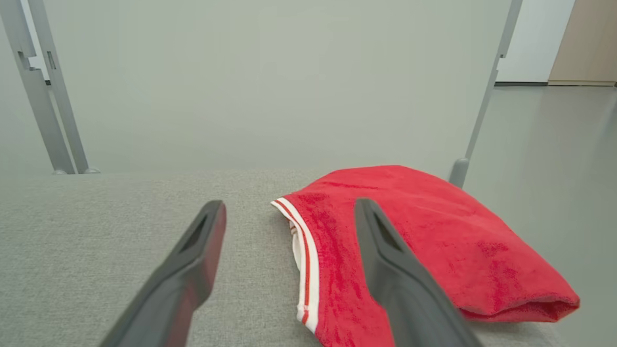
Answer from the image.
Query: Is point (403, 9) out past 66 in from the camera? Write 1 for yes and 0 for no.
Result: 0
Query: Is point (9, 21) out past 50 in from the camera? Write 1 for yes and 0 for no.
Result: 0
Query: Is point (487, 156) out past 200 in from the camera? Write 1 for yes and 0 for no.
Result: 0
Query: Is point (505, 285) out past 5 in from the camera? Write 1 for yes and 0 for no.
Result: 1
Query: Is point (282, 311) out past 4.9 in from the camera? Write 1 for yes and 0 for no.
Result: 1
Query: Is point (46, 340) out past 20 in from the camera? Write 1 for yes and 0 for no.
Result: 0
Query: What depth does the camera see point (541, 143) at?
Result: About 94.3 in.
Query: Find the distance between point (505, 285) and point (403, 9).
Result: About 24.3 in.
